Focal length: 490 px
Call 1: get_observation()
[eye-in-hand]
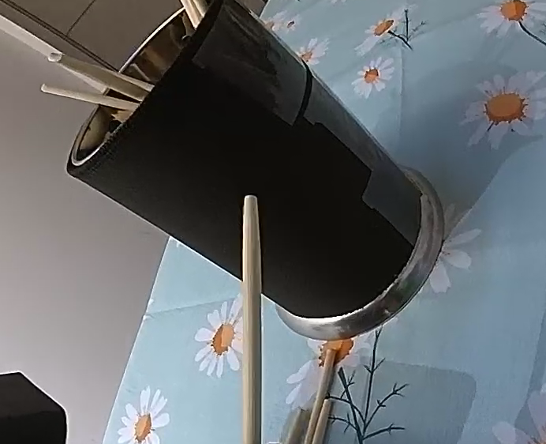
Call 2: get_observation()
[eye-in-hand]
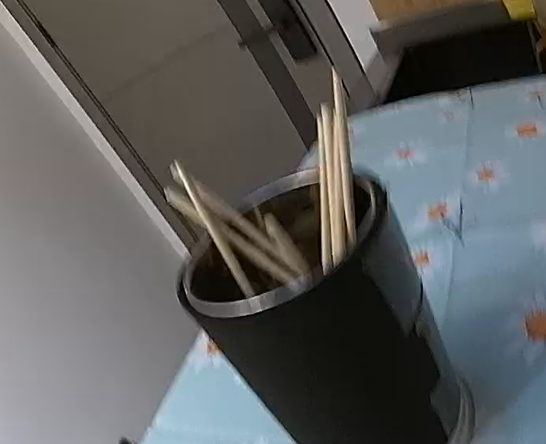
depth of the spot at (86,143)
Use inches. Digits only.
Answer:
64.9
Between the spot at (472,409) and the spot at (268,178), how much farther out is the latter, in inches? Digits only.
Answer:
51.5
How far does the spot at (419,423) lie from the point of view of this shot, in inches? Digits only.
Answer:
8.9
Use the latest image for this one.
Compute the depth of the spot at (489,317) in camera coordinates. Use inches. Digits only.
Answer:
12.7
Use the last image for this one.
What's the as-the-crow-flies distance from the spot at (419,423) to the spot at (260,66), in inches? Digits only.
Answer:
48.6
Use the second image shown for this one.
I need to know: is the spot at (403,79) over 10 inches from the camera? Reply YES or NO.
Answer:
YES
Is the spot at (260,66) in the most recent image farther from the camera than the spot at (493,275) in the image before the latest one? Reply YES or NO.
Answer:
YES
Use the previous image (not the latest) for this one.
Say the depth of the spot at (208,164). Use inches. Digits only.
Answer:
7.2
